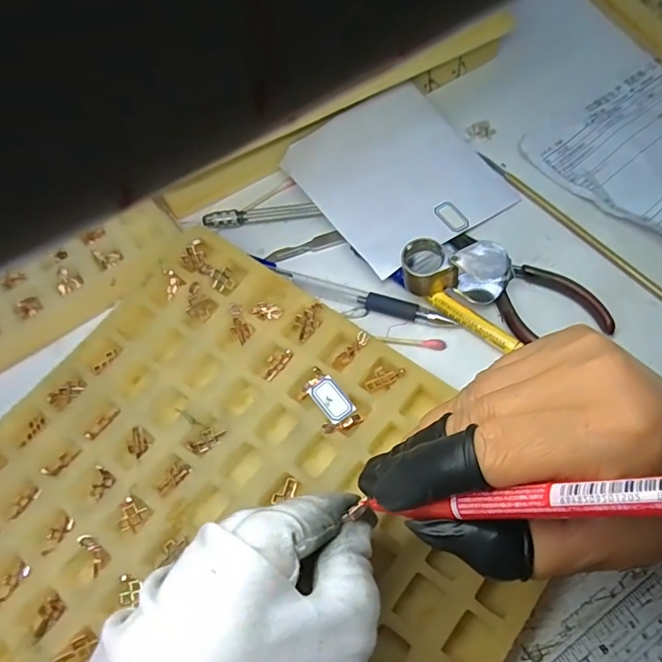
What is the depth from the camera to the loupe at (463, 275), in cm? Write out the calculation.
Edge pixels: (401, 269), (513, 274)
Actual size across the line of sight ≈ 6.1 cm
Size in the image = √((513 − 401)² + (274 − 269)²) = 112 px
Focal length ≈ 490 px
Distance = focal length × actual size ÷ size in the image = 490 × 6.1 ÷ 112 = 26.7 cm
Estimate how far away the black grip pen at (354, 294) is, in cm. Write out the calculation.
Edge pixels: (271, 269), (456, 323)
Actual size across the line of sight ≈ 11.2 cm
Size in the image = √((456 − 271)² + (323 − 269)²) = 193 px
Distance = focal length × actual size ÷ size in the image = 490 × 11.2 ÷ 193 = 28.4 cm
